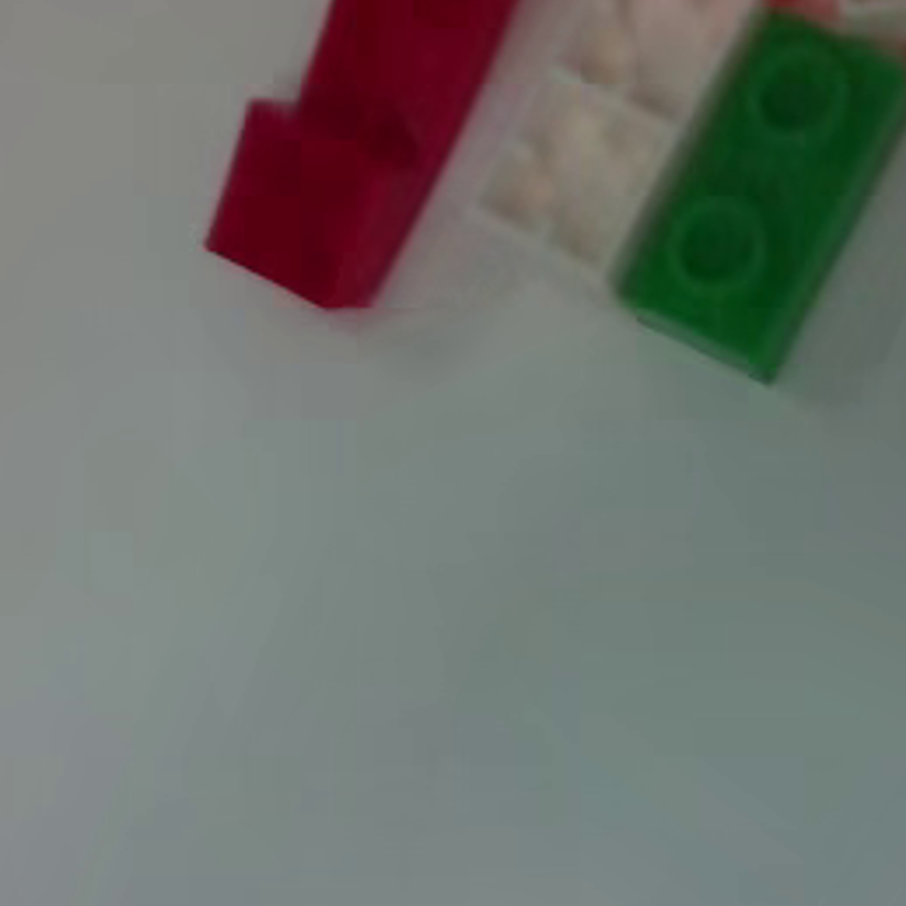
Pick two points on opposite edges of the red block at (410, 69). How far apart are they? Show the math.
Real span: about 1.6 cm
Endpoints: (323, 26), (473, 101)
Apparent span = sqrt((473 - 323)^2 + (101 - 26)^2) = 168 px
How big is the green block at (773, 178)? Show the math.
Real span: about 3.2 cm
Endpoints: (690, 340), (846, 39)
Apparent span = sqrt((846 - 690)^2 + (340 - 39)^2) = 339 px
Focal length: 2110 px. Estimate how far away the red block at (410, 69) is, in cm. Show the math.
Distance = focal length * real span / apparent span = 2110 * 1.6 / 168 = 20.1 cm
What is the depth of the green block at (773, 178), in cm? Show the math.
Distance = focal length * real span / apparent span = 2110 * 3.2 / 339 = 19.9 cm
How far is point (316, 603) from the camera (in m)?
0.217
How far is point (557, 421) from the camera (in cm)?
21.3
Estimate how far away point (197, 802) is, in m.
0.217
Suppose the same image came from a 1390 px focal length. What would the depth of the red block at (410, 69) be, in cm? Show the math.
Distance = focal length * real span / apparent span = 1390 * 1.6 / 168 = 13.2 cm
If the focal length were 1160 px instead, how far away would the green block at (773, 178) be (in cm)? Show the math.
Distance = focal length * real span / apparent span = 1160 * 3.2 / 339 = 10.9 cm
